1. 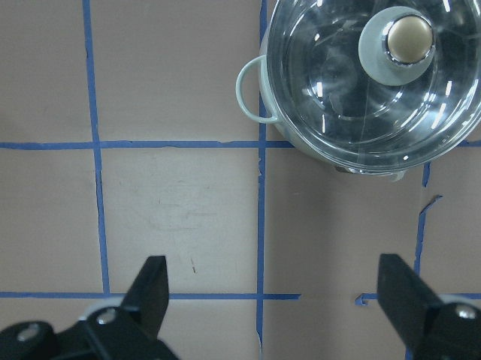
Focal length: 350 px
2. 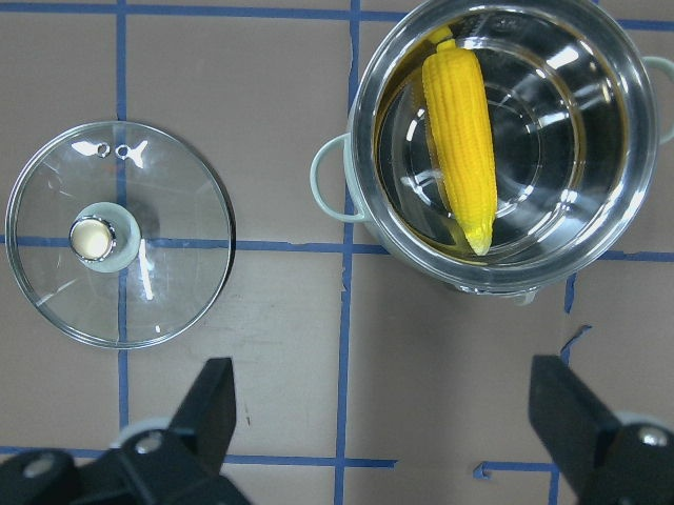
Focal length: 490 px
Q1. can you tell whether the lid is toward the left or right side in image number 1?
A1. Right.

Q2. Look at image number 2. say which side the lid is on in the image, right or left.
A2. Left.

